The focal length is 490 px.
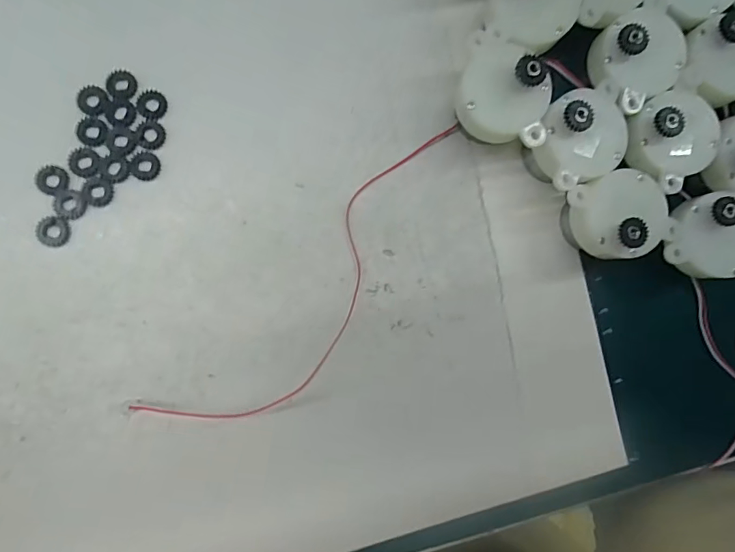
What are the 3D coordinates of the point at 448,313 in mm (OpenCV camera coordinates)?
(32, 15, 190)

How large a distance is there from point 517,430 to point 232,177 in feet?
0.493

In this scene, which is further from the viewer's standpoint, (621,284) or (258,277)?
(621,284)

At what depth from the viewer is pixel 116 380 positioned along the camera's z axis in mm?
173

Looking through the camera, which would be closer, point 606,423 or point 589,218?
point 589,218

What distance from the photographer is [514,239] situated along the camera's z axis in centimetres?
19.5

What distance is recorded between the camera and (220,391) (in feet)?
0.580

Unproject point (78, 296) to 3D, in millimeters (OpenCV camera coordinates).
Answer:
(-103, 7, 173)

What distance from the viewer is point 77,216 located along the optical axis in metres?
0.173

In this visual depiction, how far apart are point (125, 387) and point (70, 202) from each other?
68 millimetres

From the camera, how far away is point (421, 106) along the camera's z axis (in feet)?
0.634

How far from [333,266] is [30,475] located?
0.413 feet

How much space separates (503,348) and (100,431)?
15.2cm

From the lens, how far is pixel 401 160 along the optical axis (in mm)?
192

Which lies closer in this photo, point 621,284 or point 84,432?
point 84,432

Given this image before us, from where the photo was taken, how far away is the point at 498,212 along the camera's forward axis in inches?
7.71

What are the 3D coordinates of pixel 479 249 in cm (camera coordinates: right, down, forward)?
(4.5, -1.1, 19.4)

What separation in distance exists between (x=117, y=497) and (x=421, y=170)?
163 mm

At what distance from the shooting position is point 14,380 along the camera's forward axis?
169 mm

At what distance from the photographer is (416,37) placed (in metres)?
0.195
